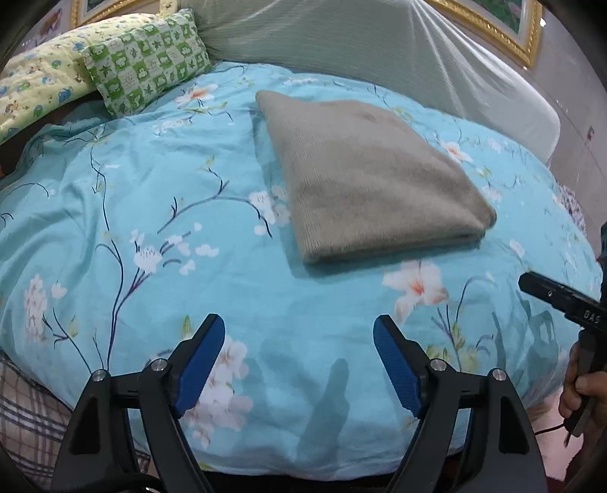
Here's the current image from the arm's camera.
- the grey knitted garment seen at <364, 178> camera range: 18.5 cm
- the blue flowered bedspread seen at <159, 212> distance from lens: 18.1 cm
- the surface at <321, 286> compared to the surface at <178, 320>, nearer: the surface at <178, 320>
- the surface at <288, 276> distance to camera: 17.1 cm
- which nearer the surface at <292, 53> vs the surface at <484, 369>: the surface at <484, 369>
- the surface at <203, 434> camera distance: 9.9 cm
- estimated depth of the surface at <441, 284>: 18.5 cm
